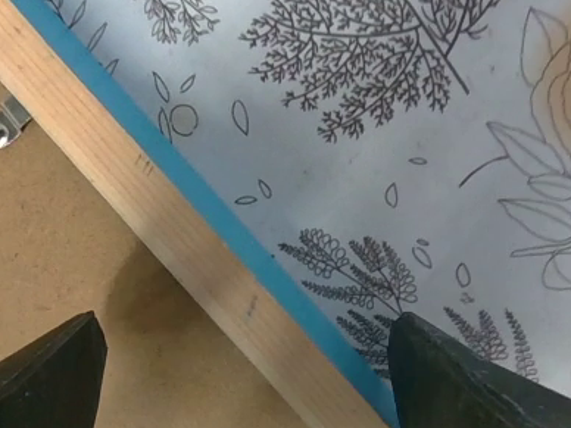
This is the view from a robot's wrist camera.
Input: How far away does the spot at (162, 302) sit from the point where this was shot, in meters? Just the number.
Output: 0.152
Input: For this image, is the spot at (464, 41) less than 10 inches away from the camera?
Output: yes
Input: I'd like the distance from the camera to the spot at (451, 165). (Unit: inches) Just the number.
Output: 5.8
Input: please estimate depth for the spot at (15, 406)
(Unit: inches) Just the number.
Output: 3.6
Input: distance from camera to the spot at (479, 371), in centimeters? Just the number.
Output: 10.4
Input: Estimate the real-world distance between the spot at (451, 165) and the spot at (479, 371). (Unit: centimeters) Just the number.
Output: 5.7
